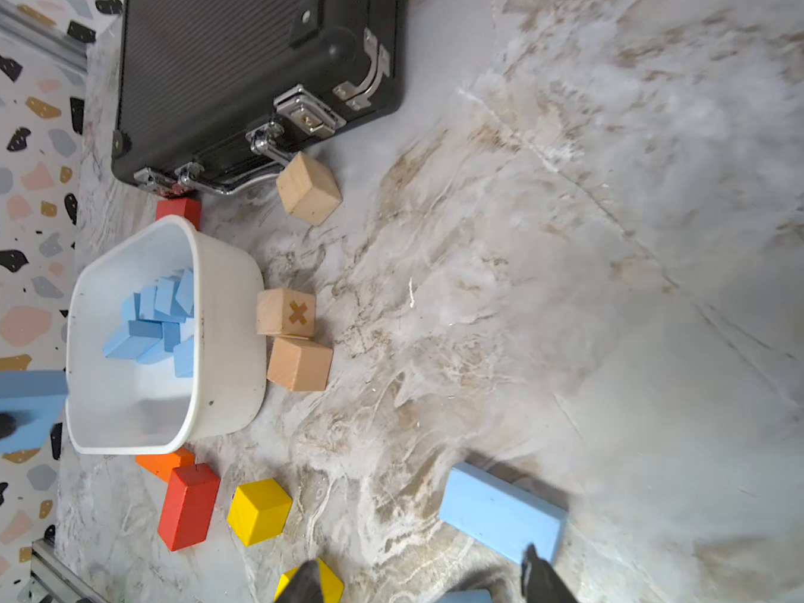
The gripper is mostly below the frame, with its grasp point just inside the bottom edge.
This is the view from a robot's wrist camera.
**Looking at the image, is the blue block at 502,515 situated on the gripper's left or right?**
right

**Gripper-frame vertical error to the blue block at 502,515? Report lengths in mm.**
down: 67 mm

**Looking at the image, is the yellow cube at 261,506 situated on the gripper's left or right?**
left

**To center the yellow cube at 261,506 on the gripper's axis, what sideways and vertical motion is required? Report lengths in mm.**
left: 118 mm and down: 129 mm

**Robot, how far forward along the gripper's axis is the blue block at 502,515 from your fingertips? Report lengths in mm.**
approximately 81 mm

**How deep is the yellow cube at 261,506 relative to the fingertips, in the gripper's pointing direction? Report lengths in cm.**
approximately 14.5 cm

